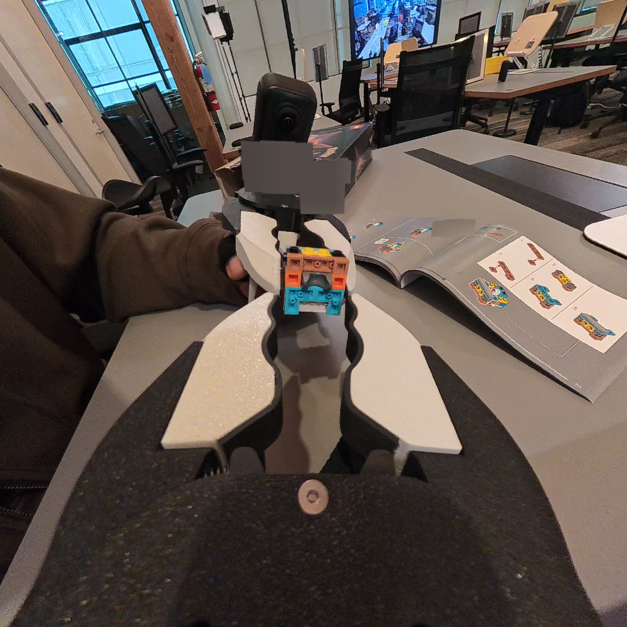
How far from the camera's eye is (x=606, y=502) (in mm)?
142

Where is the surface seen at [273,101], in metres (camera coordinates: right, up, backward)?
(-0.029, 0.154, -0.191)

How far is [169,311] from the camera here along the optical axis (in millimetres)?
346

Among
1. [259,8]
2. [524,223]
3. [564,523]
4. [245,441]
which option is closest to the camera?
[245,441]

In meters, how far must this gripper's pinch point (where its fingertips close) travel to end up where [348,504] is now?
0.105

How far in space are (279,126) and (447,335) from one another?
0.225 metres

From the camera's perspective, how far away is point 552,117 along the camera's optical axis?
3.150m

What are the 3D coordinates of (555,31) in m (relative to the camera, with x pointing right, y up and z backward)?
(2.972, 3.461, -3.229)

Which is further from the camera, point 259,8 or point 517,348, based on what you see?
point 259,8

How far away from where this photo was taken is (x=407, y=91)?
179.3 centimetres

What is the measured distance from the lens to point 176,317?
1.090ft

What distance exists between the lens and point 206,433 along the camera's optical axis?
0.212ft

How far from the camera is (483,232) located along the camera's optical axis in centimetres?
28.8

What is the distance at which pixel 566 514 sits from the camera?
14.1 centimetres

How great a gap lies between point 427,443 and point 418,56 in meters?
2.347

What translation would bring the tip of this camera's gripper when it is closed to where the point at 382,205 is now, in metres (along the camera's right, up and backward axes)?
(0.120, 0.179, -0.313)

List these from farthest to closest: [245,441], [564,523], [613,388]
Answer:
1. [613,388]
2. [564,523]
3. [245,441]

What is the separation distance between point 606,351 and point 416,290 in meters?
0.151

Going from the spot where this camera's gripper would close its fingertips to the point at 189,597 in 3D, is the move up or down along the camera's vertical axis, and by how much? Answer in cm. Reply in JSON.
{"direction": "down", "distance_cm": 5.0}

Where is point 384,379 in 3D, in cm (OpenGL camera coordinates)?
(2.2, -2.0, -8.0)

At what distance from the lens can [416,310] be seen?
267 millimetres

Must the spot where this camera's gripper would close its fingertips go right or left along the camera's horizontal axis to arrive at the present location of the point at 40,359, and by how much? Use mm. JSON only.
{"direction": "left", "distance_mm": 262}

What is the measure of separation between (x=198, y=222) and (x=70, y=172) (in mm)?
3251

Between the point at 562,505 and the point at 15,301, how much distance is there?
45.0 centimetres

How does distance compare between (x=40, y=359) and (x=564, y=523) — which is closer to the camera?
(x=564, y=523)

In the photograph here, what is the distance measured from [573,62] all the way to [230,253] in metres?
6.037

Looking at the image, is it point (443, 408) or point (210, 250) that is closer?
point (443, 408)
